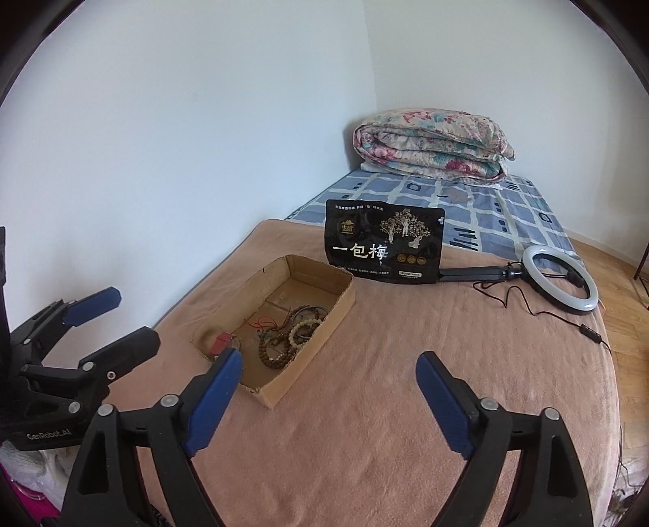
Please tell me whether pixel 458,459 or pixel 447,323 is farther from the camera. Pixel 447,323.
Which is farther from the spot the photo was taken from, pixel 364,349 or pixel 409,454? Pixel 364,349.
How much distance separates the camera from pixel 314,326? 410 mm.
